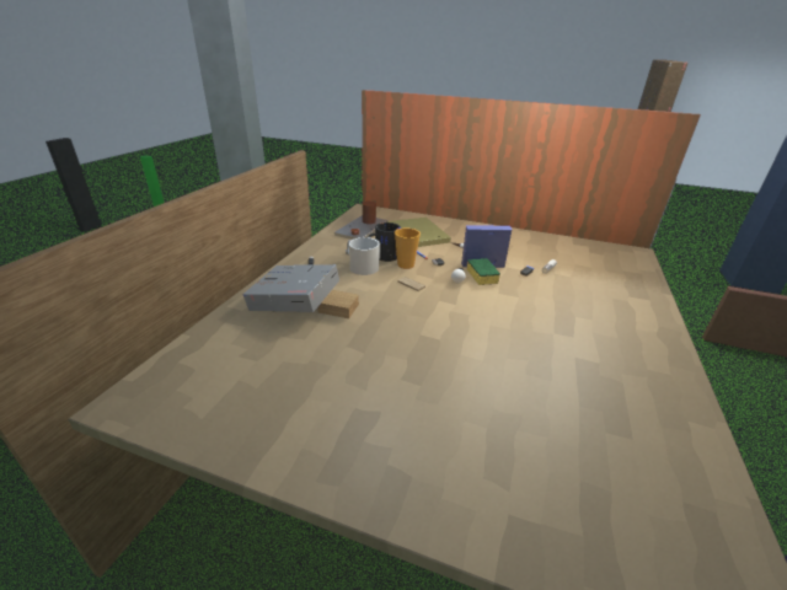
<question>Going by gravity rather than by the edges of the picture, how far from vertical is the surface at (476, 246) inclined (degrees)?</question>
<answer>0</answer>
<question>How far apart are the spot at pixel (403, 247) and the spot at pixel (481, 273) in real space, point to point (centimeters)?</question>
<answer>23.2</answer>
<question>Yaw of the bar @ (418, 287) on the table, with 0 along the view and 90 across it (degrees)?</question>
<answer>49</answer>
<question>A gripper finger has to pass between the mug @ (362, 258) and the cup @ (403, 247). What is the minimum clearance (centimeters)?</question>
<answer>5.0</answer>
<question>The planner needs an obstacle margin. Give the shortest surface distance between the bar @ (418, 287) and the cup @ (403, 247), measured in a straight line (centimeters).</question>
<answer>5.6</answer>
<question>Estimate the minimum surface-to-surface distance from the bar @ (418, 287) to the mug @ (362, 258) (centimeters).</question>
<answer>8.3</answer>
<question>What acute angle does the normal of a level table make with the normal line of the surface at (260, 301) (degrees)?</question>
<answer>90</answer>
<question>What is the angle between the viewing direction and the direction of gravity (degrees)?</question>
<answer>59</answer>
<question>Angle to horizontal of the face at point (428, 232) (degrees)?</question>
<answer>0</answer>
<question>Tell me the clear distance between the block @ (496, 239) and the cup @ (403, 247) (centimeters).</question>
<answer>13.6</answer>
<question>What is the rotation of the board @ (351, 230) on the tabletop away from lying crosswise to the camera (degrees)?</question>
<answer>64</answer>
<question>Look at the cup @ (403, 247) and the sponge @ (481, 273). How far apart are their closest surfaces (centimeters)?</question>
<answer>15.4</answer>
